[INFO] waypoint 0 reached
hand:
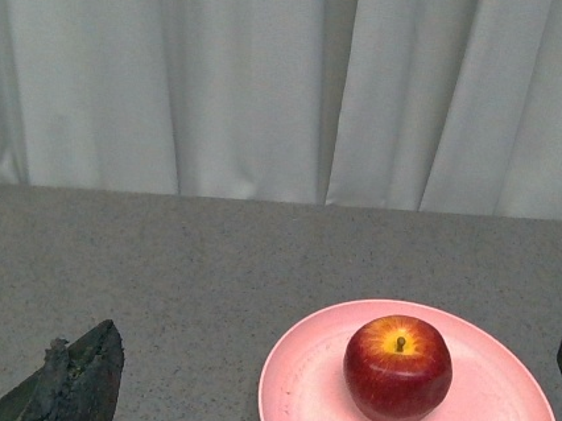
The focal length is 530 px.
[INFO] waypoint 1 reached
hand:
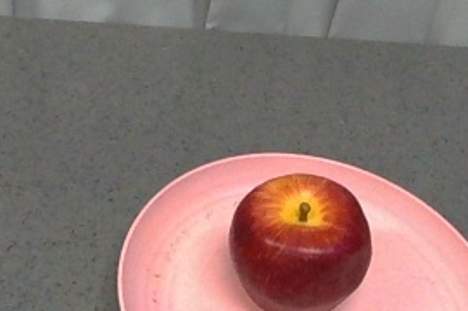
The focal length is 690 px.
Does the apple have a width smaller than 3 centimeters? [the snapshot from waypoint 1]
no

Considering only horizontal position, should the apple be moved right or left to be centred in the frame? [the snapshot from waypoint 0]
left

